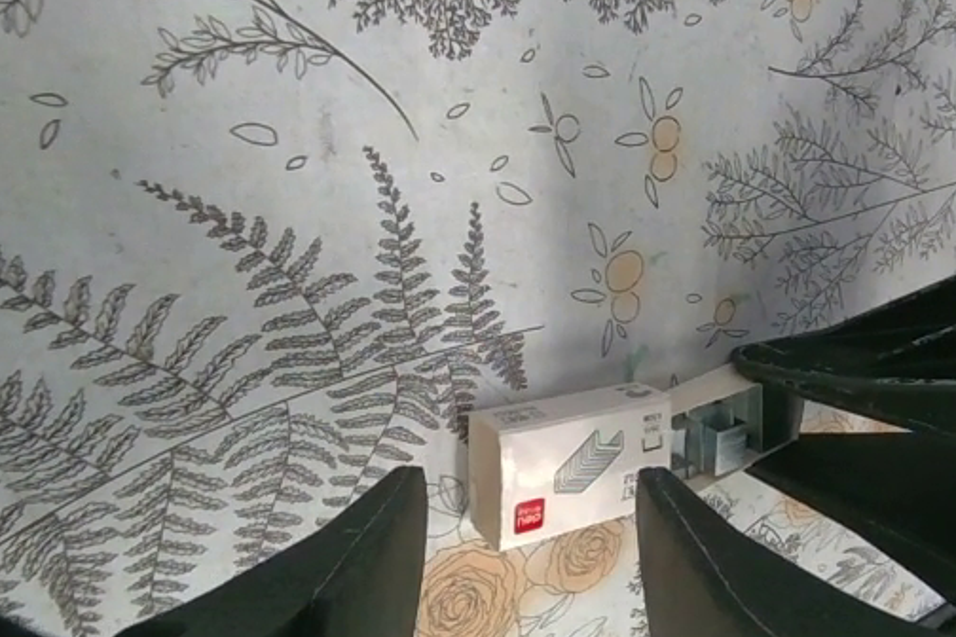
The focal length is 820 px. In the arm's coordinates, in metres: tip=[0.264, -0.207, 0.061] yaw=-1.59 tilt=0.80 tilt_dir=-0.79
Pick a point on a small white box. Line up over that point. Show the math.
Small white box: at (562, 448)
Going straight down, the gripper lands at: (406, 392)
Error right in the picture ~ 0.032 m
Error up in the picture ~ -0.016 m
Picture right, in the arm's axes = (cos(yaw), sin(yaw)) = (cos(-1.59), sin(-1.59)) = (-0.019, -1.000)
Picture up, in the arm's axes = (-sin(yaw), cos(yaw)) = (1.000, -0.019)
Move = error right * picture right + error up * picture up = 0.032 * (-0.019, -1.000) + (-0.016) * (1.000, -0.019) = (-0.017, -0.032) m
Target = tip + move = (0.264, -0.207) + (-0.017, -0.032) = (0.247, -0.239) m
Length of the move = sqrt((-0.017)**2 + (-0.032)**2) = 0.036 m
Lined up already (within 0.02 m)? 0.036 >= 0.02, so no
